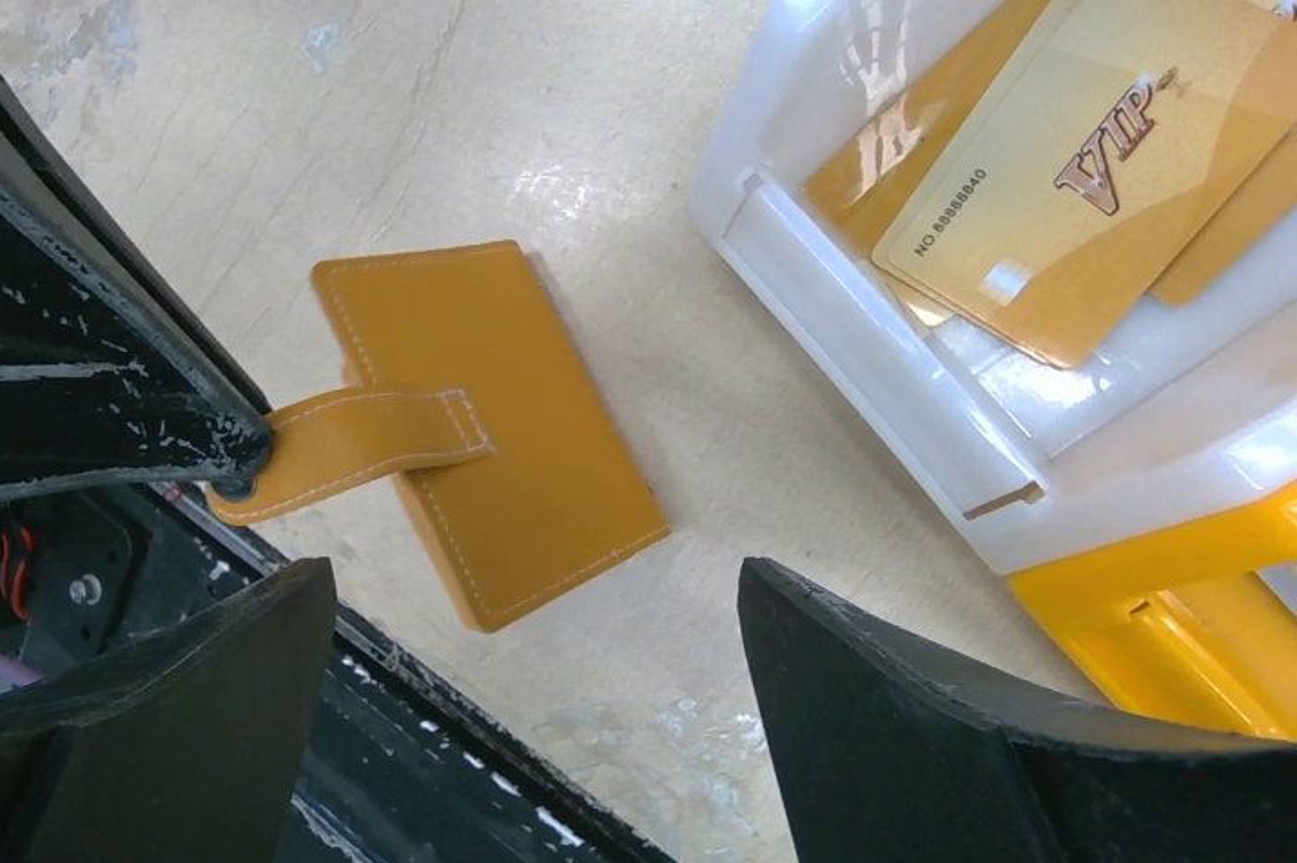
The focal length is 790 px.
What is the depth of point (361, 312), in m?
0.203
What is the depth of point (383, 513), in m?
0.290
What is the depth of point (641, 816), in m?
0.256
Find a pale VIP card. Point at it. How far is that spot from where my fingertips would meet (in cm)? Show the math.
Where the fingertips would meet: pixel (532, 585), depth ≈ 14.8 cm
Pale VIP card: pixel (1134, 116), depth ≈ 18.4 cm
Forward = object depth - fingertip depth = 18.4 - 14.8 = 3.6 cm
Right of the fingertips ≈ 14.2 cm
Down from the fingertips ≈ -10.4 cm
Distance = √(forward² + right² + down²) = √(3.6² + 14.2² + (-10.4)²) = 18.0 cm
